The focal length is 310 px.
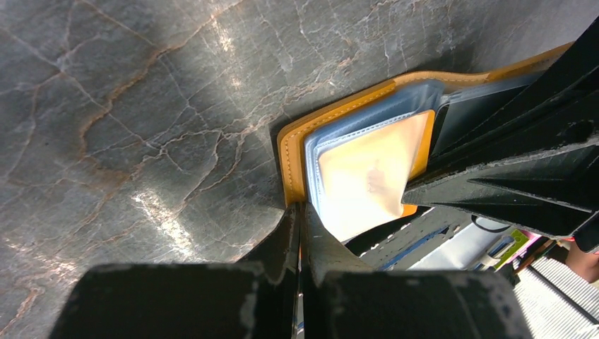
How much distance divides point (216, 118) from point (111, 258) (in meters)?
0.067

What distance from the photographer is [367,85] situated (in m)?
0.126

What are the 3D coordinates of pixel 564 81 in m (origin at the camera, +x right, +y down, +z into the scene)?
(0.101, -0.035, 0.118)

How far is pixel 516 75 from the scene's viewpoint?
0.458 feet

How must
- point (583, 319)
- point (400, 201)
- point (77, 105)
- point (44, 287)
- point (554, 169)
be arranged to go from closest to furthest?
point (77, 105) → point (44, 287) → point (554, 169) → point (400, 201) → point (583, 319)

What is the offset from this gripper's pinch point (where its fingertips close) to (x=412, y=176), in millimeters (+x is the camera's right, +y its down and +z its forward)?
(58, -15, 9)

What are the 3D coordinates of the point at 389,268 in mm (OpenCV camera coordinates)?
(84, 97, 304)

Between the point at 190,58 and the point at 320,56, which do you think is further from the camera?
the point at 320,56

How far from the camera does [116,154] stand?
0.088 metres

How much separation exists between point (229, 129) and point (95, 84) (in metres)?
0.040

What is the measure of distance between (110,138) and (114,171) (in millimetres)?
12

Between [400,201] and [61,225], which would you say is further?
[400,201]

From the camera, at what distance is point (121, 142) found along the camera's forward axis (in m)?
0.087

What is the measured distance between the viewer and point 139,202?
0.103 metres

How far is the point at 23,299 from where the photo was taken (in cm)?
10.3

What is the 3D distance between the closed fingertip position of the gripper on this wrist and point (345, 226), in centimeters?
3.1

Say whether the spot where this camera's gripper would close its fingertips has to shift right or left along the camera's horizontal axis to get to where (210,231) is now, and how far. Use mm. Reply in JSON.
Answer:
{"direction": "left", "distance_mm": 39}

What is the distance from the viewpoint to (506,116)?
0.134 metres

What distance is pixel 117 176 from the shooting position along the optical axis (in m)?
0.093

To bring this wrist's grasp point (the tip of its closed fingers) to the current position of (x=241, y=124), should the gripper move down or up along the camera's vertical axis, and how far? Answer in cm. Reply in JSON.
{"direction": "up", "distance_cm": 3.4}

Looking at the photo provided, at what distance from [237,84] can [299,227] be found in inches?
2.09

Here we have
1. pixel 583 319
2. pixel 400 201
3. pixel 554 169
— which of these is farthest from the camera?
pixel 583 319

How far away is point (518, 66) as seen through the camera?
141 mm

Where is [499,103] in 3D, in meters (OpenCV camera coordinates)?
(0.090, -0.031, 0.141)

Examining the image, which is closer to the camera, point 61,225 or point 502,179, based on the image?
point 61,225
